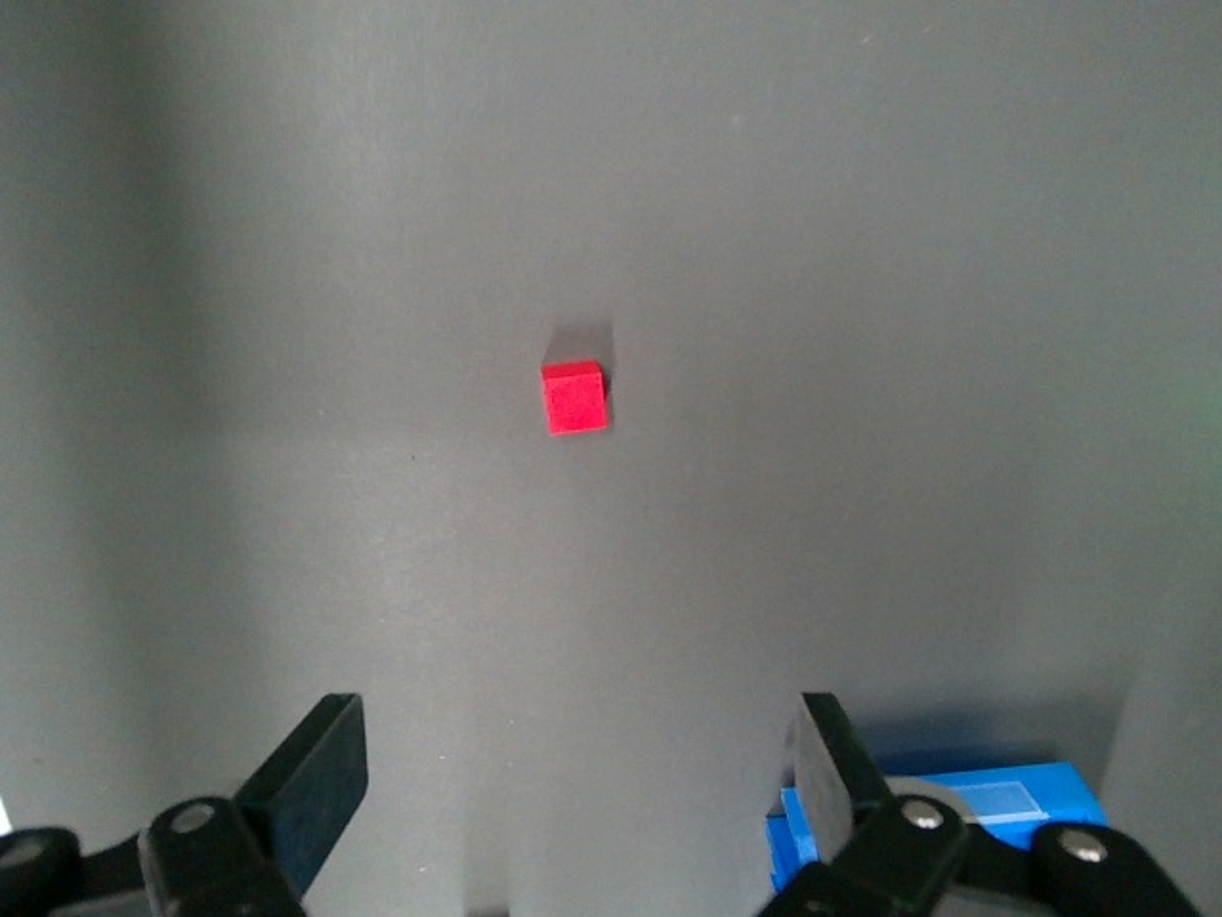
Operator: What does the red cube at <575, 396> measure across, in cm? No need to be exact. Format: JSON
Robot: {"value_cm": 4}
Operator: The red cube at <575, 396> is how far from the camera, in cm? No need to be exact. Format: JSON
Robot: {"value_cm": 45}
